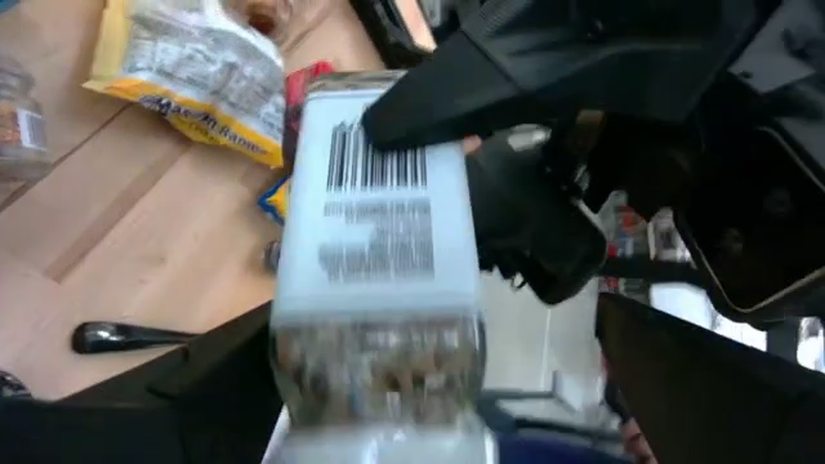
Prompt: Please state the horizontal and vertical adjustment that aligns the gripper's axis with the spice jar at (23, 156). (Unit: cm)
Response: 19.5 centimetres left and 2.4 centimetres up

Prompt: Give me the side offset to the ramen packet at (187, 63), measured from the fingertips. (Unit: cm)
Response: 15.8 centimetres left

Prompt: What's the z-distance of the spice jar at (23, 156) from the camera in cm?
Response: 19.5 centimetres

